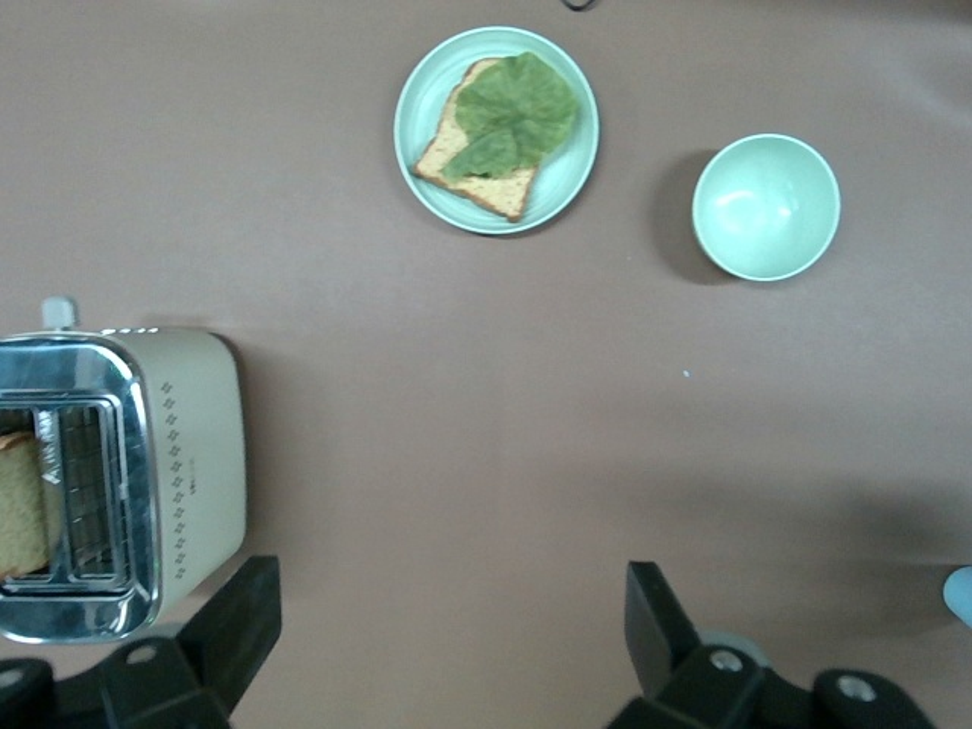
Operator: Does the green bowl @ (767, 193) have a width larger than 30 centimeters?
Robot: No.
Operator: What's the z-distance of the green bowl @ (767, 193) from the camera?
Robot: Maybe 58.0 centimeters.
